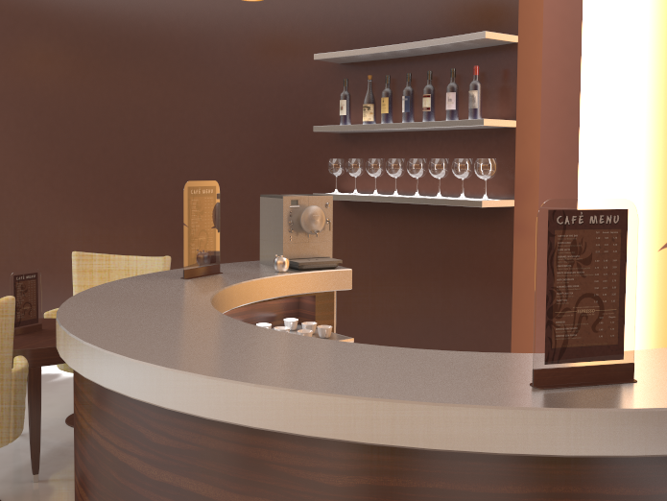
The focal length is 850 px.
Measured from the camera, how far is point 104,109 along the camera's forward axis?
648cm

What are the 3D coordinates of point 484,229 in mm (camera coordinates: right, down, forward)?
(837, -115, 4734)

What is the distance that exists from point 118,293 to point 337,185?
255cm

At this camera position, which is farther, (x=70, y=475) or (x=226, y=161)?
(x=226, y=161)

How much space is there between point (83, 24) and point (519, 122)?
367cm

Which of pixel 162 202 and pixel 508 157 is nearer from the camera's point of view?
pixel 508 157

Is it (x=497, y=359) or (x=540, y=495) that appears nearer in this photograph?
(x=540, y=495)

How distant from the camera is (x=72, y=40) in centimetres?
653

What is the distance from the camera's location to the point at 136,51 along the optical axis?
632 cm

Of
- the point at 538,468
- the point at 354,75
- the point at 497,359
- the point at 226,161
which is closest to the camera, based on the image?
the point at 538,468

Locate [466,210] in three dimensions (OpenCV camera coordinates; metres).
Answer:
(0.76, -0.23, 4.82)

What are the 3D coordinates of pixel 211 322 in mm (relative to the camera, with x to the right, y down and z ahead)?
(-375, 219, 2624)

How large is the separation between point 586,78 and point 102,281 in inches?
131

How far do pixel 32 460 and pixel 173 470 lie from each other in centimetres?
244

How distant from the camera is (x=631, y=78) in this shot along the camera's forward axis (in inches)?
189

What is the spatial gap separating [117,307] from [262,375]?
1073 millimetres

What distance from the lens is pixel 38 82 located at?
6.67 m

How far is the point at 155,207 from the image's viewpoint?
251 inches

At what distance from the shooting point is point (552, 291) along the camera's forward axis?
6.16ft

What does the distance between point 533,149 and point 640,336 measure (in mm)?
1241

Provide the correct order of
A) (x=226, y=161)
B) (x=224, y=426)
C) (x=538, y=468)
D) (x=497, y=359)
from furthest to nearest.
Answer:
(x=226, y=161) > (x=497, y=359) > (x=224, y=426) > (x=538, y=468)

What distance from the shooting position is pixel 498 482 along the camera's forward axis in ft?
5.90

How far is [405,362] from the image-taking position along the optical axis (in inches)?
83.1
